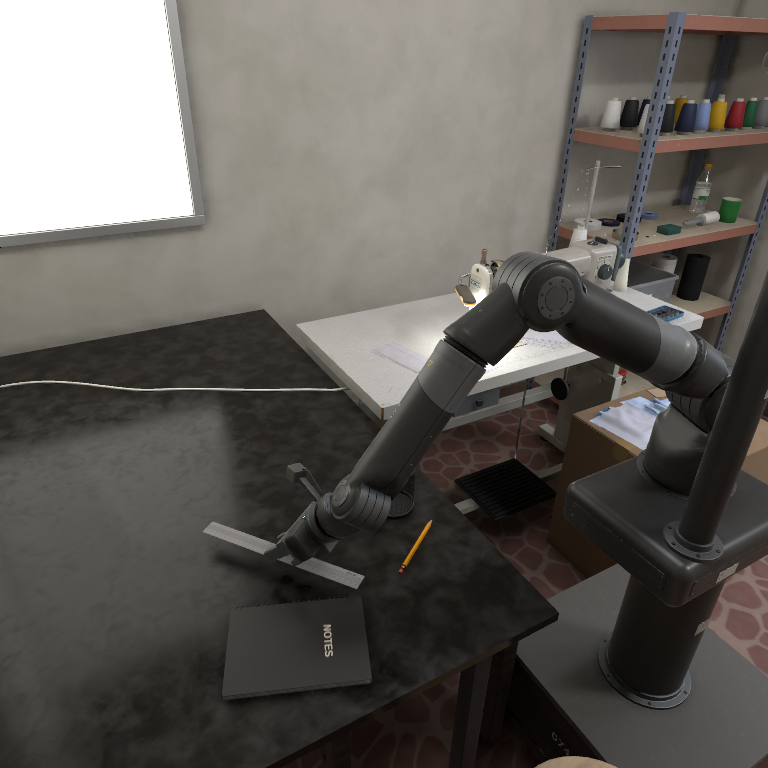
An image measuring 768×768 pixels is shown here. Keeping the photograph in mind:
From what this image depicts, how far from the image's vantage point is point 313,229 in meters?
2.052

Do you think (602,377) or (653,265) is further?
(653,265)

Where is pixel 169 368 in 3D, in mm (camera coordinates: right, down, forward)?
(-603, -44, 1675)

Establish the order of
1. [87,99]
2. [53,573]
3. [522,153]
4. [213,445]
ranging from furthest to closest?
[522,153] > [87,99] > [213,445] > [53,573]

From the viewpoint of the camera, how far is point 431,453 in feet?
8.354

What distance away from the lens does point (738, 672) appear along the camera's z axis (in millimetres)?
1341

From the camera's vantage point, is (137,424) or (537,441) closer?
(137,424)

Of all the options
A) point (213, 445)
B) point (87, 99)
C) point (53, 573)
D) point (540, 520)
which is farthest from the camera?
point (540, 520)

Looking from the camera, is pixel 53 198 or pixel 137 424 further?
pixel 53 198

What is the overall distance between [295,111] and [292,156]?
132 millimetres

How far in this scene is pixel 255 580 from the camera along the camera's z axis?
102.0 cm

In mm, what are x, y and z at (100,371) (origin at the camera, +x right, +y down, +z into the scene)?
(-786, -35, 1653)

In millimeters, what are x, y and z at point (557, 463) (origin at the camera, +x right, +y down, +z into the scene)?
(728, 333, 2500)

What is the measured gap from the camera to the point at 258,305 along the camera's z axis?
2077mm

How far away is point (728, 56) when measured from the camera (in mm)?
2597

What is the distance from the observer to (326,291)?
2.185 metres

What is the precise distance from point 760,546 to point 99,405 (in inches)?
57.28

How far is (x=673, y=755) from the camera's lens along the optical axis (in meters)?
1.181

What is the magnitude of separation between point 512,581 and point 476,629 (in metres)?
0.124

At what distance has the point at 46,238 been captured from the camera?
1.653 meters

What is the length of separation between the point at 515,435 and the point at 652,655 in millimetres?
1493

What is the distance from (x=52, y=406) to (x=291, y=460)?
66.0cm

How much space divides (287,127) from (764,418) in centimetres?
251.6
